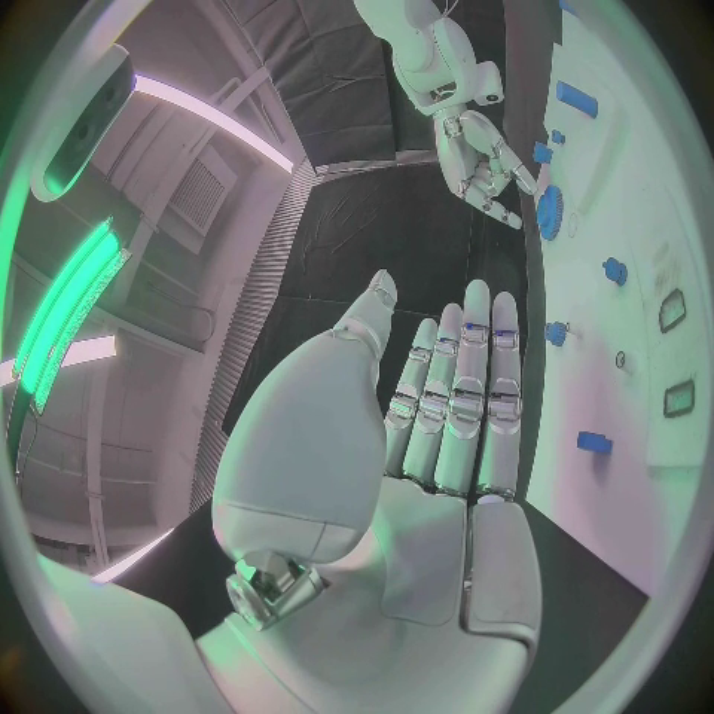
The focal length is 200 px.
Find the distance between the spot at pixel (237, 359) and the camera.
approx. 123.8 centimeters
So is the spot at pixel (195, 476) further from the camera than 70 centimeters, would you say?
yes
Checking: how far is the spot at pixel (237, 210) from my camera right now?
approx. 166.2 centimeters
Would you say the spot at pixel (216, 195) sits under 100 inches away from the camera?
yes
